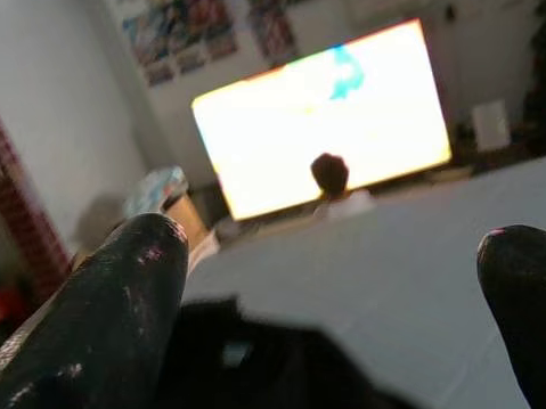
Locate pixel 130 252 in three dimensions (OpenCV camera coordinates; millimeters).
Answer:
(-24, 8, 82)

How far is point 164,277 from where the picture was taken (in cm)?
8.4

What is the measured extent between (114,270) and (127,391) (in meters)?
0.019

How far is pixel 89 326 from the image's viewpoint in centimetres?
6.6

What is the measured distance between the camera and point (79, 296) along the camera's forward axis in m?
0.070

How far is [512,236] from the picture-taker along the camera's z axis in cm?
8.9

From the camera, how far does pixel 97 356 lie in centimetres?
6.4

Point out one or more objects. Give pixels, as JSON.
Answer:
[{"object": "bright window", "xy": [327, 114]}]

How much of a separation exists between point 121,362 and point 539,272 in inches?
2.69

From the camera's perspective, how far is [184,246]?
0.325 feet

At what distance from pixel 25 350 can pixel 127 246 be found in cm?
2.5

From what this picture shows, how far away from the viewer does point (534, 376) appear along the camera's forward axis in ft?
0.250

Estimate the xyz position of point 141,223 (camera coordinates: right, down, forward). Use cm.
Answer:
(-2.6, 0.4, 9.3)

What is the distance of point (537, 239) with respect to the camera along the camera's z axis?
8.4cm

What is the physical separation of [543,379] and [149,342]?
66 millimetres
